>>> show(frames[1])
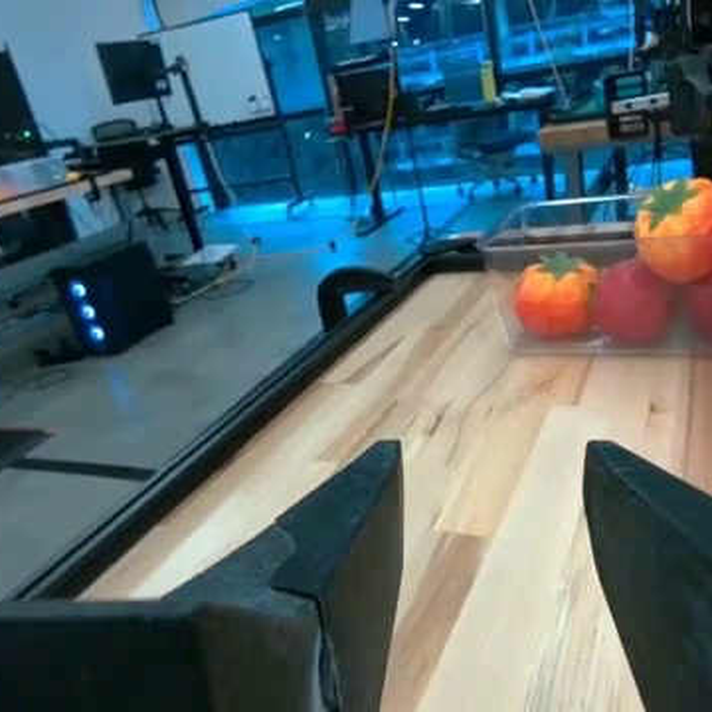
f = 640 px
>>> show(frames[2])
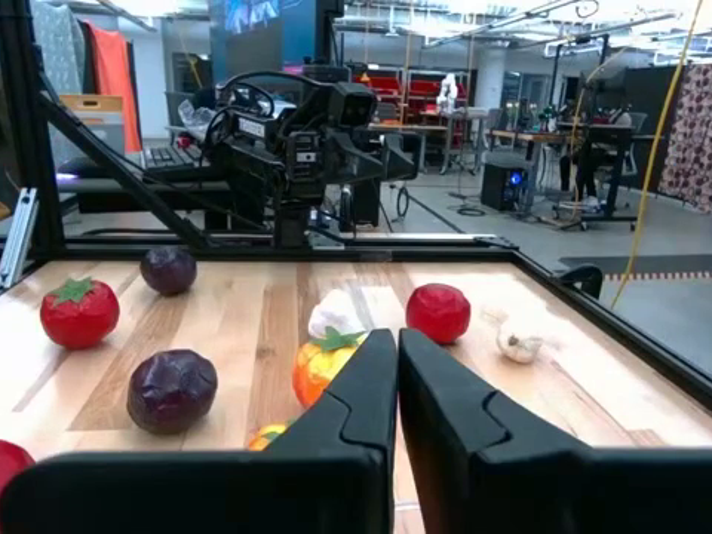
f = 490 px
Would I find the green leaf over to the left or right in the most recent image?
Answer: left
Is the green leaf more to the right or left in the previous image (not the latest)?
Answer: right
